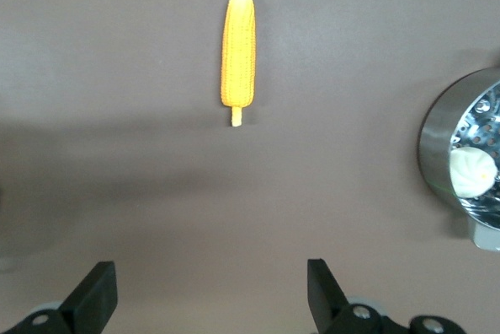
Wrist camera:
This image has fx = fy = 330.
In the eye-in-hand camera, the up/down gap between the gripper's aim and the corn at (x=238, y=34) is 7.1 inches up.
The arm's lateral step to align the jaws with the corn at (x=238, y=34) is 0.8 inches to the right.
Along the gripper's pointing direction, the corn at (x=238, y=34) lies ahead of the fingertips by 12.2 inches.
